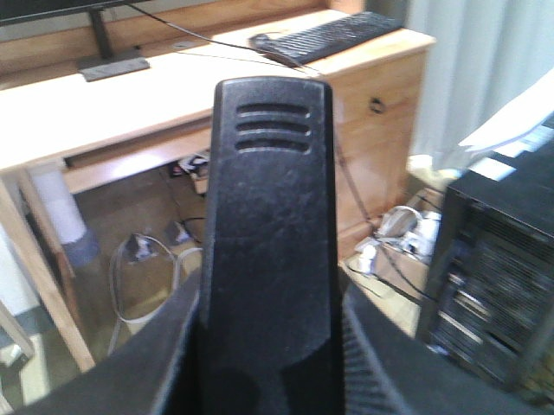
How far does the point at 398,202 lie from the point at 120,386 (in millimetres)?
1575

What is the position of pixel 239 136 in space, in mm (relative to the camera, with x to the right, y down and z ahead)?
(-7, -14, 110)

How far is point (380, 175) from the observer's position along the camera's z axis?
1.41 meters

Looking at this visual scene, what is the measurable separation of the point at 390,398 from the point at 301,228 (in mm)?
43

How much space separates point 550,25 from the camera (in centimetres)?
127.8

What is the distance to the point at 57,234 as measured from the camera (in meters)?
1.40

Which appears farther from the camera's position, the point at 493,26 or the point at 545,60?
the point at 493,26

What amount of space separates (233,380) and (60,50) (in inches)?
51.84

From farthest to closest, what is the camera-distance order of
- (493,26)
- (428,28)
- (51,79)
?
(428,28)
(493,26)
(51,79)

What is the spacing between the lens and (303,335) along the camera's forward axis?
9.5cm

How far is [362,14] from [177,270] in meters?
1.04

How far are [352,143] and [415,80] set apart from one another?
10.24 inches

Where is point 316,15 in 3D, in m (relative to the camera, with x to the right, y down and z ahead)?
(0.170, -0.586, 1.454)

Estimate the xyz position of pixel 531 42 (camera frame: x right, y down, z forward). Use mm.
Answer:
(836, -458, 1348)

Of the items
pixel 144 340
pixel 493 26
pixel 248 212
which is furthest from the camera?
pixel 493 26

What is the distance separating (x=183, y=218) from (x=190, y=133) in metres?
0.88

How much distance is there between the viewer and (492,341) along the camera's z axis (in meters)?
0.97

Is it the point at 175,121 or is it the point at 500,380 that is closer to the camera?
the point at 175,121

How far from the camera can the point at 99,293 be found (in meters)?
1.45

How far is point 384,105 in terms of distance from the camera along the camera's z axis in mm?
1243

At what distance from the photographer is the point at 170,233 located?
1.69 metres

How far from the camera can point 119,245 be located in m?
1.60

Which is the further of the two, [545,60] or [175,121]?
[545,60]
